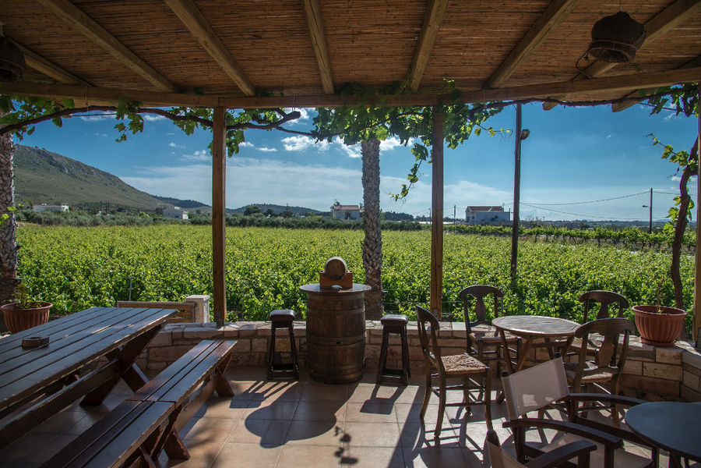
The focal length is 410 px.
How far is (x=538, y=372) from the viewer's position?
1812 millimetres

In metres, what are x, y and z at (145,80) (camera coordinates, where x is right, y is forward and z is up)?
(-2.00, 3.98, 1.49)

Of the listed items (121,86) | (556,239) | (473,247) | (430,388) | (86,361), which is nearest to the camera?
(86,361)

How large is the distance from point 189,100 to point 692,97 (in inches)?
193

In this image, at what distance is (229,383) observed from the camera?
3760 millimetres

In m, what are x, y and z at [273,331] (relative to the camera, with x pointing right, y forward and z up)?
(-0.75, 3.95, -0.94)

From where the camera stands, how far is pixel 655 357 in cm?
354

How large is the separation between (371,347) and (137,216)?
162ft

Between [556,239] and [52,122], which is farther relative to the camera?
[556,239]

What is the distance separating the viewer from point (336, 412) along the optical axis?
323cm

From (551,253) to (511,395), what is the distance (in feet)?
52.4

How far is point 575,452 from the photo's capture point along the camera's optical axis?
52.7 inches

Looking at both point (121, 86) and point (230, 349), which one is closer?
point (230, 349)

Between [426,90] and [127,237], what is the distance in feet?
73.8

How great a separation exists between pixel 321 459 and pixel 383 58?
3041mm

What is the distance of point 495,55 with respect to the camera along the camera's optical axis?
3395 mm

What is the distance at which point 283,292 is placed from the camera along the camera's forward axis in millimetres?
7543

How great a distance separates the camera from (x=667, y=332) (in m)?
3.60

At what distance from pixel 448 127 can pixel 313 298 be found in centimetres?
225

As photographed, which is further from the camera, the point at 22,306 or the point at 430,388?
the point at 22,306

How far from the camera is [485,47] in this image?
128 inches

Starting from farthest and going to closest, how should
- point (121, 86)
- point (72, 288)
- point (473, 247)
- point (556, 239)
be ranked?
1. point (556, 239)
2. point (473, 247)
3. point (72, 288)
4. point (121, 86)

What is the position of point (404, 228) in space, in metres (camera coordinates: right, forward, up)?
(6.18, 46.72, 0.67)
